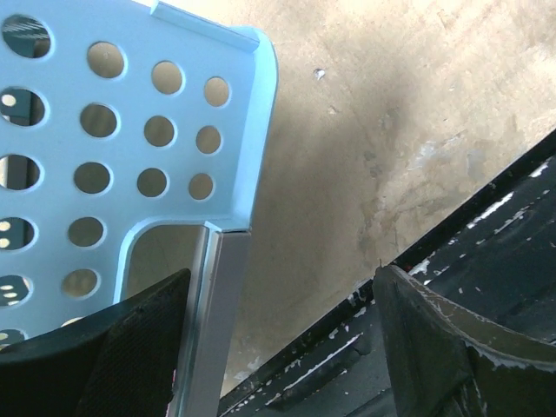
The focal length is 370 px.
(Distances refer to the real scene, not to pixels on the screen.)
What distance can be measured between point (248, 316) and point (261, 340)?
17 millimetres

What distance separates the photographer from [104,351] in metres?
0.084

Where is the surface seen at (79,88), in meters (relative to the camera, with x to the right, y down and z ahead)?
(-0.055, -0.033, 0.108)

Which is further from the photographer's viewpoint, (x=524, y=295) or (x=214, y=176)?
(x=524, y=295)

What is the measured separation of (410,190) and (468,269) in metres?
0.045

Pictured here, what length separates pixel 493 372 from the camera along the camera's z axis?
0.060 m

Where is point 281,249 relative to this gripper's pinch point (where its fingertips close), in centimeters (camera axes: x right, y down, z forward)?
(-0.2, -0.3, 6.6)

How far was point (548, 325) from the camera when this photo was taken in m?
0.146

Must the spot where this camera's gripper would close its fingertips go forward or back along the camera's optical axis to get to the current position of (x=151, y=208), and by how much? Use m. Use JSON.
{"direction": "back", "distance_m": 0.026}

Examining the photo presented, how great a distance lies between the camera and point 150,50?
0.376 ft

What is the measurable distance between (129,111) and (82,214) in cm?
3.3

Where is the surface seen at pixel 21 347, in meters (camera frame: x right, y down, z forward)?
(-0.051, 0.028, 0.078)

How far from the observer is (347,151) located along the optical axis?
0.189 metres

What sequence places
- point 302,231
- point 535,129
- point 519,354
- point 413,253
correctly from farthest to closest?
point 302,231, point 413,253, point 535,129, point 519,354

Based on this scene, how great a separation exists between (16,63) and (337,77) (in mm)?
134

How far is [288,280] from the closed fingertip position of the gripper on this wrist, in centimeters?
6.7

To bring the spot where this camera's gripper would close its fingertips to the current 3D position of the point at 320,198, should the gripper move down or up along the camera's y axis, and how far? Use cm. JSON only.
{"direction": "up", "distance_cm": 3.2}

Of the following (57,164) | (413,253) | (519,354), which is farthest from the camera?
(413,253)

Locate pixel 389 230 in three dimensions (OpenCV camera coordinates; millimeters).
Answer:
(56, 11, 182)

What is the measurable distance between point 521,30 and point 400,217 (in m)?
0.094

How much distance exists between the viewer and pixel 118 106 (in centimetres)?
11.3

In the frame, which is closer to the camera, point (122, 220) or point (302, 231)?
point (122, 220)

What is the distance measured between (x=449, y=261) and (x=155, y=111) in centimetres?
13.7

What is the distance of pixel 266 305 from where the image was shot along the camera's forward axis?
223 mm

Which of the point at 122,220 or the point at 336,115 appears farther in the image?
the point at 336,115

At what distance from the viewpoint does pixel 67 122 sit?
0.357 ft

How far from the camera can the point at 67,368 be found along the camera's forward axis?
7.2cm
